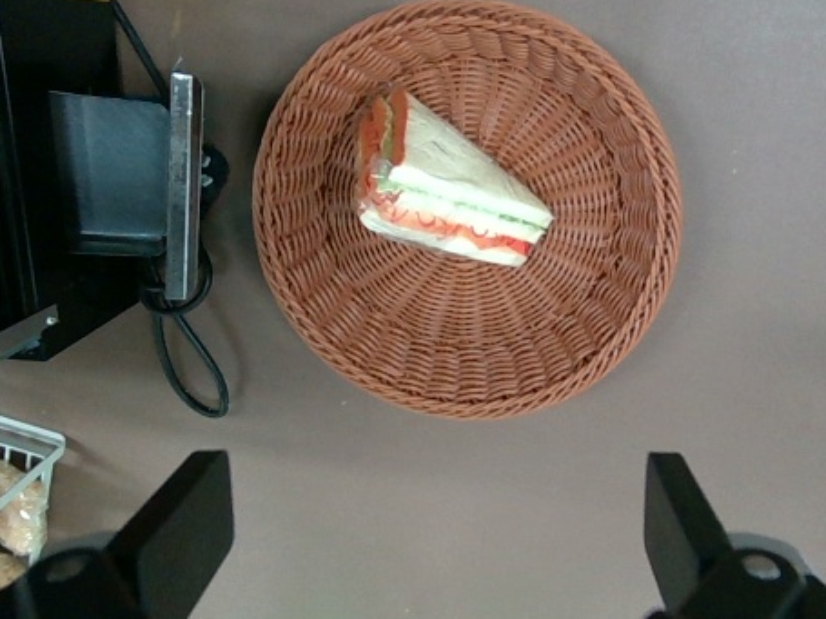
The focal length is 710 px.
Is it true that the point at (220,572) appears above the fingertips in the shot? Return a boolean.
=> false
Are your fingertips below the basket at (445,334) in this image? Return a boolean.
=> true
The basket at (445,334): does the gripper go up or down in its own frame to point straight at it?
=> down
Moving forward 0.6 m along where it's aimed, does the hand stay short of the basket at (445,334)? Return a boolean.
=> false
